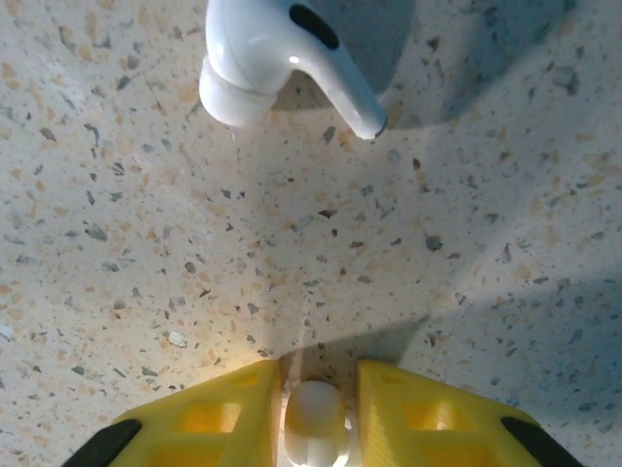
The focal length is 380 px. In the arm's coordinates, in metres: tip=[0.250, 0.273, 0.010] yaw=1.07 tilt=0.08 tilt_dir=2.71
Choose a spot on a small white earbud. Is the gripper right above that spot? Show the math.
Small white earbud: pixel (316, 426)
Going straight down, the gripper lands at: (318, 378)
Error right in the image ≈ 0.000 m
Error up in the image ≈ -0.006 m
Image right, in the arm's axes = (cos(yaw), sin(yaw)) = (cos(1.07), sin(1.07)) = (0.480, 0.877)
Image up, in the arm's axes = (-sin(yaw), cos(yaw)) = (-0.877, 0.480)
Move = error right × image right + error up × image up = 0.000 × (0.480, 0.877) + (-0.006) × (-0.877, 0.480) = (0.005, -0.003) m
New position = tip + move = (0.250, 0.273) + (0.005, -0.003) = (0.255, 0.270) m
Length of the move = √(0.005² + (-0.003)²) = 0.006 m
Lined up (within 0.02 m)? 0.006 < 0.02, so yes
